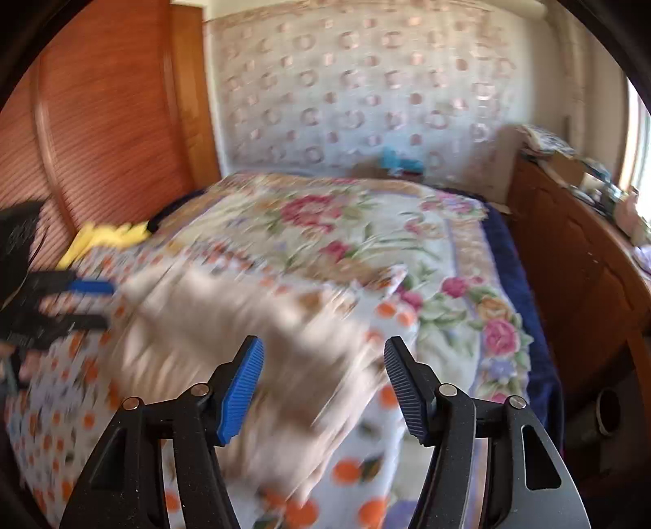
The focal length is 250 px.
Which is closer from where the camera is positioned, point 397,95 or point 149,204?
point 149,204

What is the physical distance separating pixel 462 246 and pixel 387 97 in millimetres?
1230

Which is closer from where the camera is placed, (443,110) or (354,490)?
(354,490)

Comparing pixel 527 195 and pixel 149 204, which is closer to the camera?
pixel 149 204

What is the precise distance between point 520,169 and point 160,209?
7.093ft

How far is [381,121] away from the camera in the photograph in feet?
4.824

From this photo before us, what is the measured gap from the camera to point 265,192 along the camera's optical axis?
1131 millimetres

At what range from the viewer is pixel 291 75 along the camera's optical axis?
4.474ft

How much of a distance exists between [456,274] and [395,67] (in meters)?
1.459

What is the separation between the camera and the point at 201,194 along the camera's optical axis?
1.094 meters

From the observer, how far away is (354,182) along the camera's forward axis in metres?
1.214

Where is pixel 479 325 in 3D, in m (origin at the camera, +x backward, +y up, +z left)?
(-0.549, -0.123, -0.403)

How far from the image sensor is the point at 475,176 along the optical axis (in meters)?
1.468

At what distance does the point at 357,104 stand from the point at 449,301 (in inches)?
59.28

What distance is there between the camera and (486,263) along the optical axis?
0.740 m

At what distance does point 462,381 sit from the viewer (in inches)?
17.12

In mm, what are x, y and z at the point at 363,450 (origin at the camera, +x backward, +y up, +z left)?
(-172, -143, -34)
